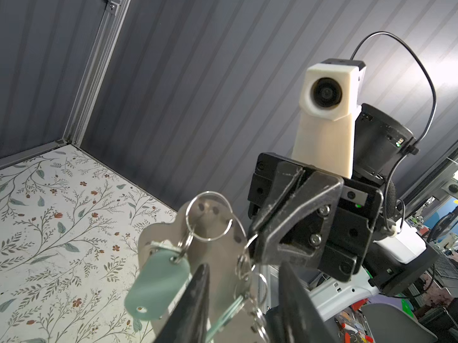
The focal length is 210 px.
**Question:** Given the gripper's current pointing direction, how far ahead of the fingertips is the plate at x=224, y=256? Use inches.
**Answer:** Approximately 0.5 inches.

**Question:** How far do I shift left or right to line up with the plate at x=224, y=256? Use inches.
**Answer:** It's 0.3 inches left.

